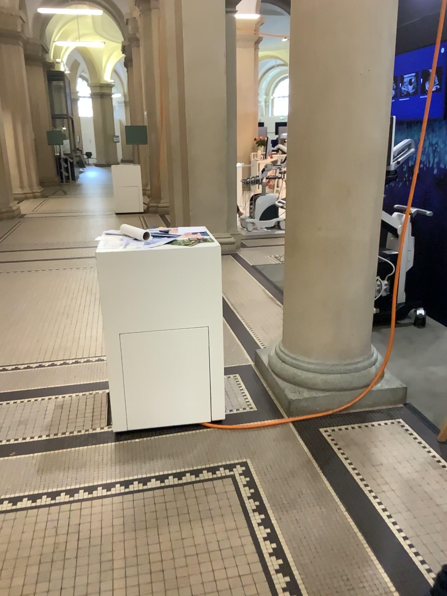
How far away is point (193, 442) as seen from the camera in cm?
256

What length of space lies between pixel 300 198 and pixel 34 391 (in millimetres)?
2000

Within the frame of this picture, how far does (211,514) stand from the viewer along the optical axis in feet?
6.79

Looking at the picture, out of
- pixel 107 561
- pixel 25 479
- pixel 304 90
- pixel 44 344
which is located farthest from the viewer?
pixel 44 344

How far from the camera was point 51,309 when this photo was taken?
4551mm

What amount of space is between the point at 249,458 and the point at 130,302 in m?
0.96

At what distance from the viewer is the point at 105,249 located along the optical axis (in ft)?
7.87

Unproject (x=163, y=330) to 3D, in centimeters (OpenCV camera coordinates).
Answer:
(-31, 17, 251)

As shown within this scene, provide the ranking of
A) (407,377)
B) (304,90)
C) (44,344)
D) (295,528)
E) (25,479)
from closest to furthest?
(295,528) → (25,479) → (304,90) → (407,377) → (44,344)

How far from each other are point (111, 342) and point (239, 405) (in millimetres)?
876

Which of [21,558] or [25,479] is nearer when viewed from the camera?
[21,558]

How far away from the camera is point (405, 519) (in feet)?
6.64

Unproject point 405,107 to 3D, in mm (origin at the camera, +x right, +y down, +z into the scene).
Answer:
(920, -963, 2531)

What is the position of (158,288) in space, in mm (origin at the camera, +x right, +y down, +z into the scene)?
(-324, -37, 2439)

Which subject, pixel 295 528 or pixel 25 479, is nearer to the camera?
pixel 295 528

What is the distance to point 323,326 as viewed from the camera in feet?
9.18

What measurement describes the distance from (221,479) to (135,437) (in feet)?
1.86

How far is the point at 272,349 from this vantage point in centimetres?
306

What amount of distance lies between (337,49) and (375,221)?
0.88 metres

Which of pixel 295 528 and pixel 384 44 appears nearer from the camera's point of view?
pixel 295 528

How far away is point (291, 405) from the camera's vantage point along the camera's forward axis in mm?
2828

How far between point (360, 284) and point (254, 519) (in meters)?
1.37

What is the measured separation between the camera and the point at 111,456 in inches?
96.8
